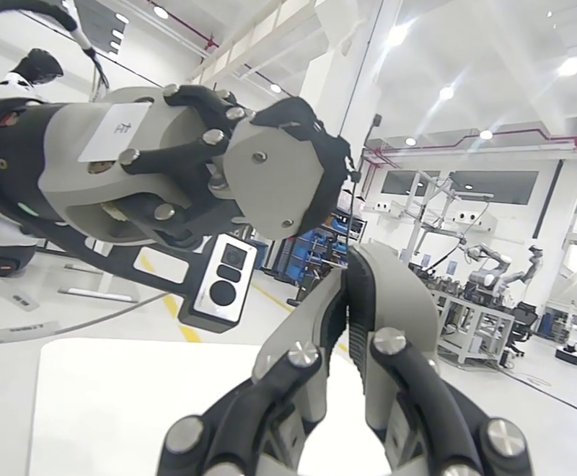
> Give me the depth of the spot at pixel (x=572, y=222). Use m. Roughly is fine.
5.6
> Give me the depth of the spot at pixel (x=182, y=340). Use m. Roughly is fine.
2.3
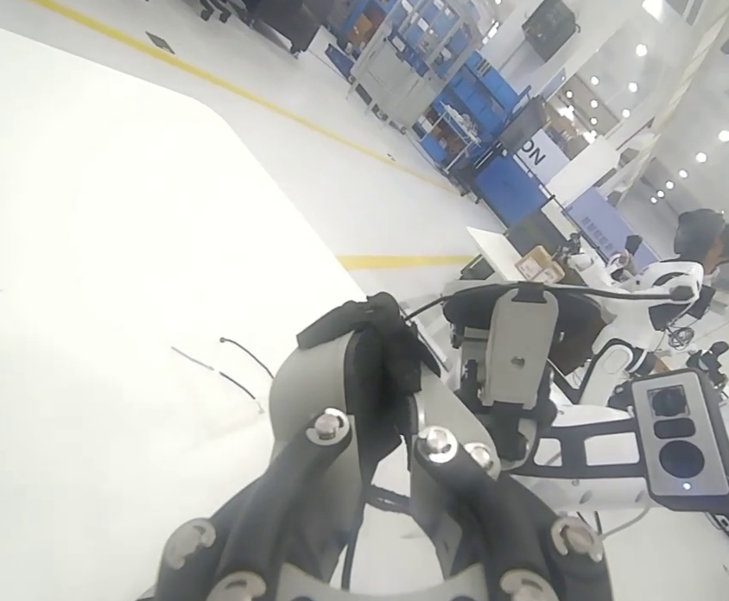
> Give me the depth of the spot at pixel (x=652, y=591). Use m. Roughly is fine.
2.0
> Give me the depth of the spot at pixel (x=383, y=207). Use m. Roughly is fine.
3.3
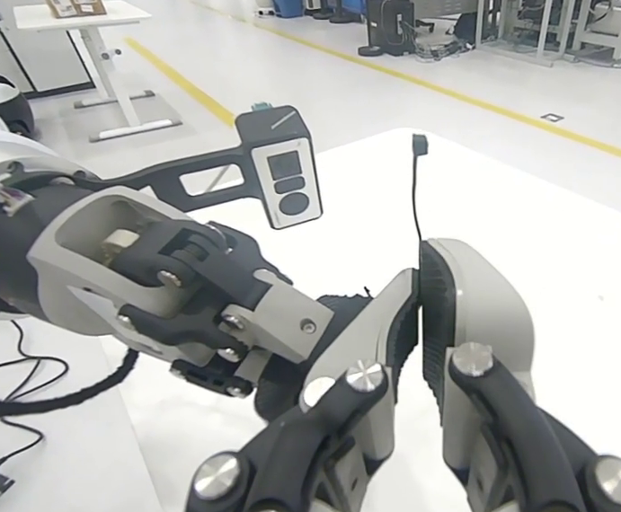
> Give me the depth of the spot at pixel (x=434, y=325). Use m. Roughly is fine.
0.1
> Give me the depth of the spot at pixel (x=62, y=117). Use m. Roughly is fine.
3.2
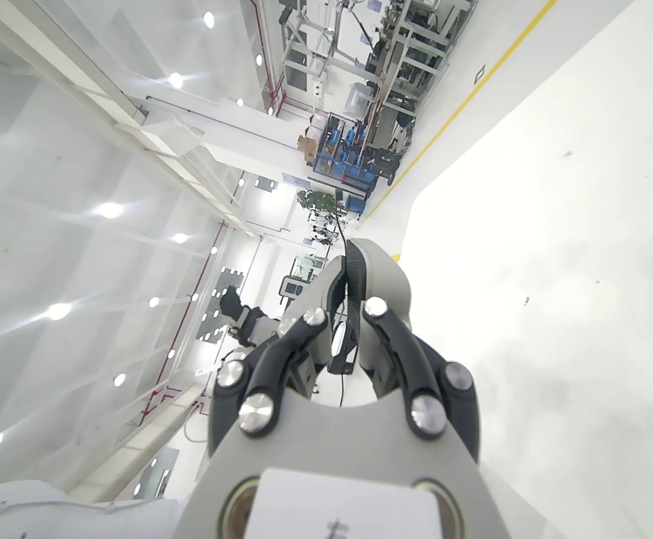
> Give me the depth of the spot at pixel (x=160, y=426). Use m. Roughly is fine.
5.8
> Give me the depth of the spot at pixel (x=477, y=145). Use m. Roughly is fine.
0.5
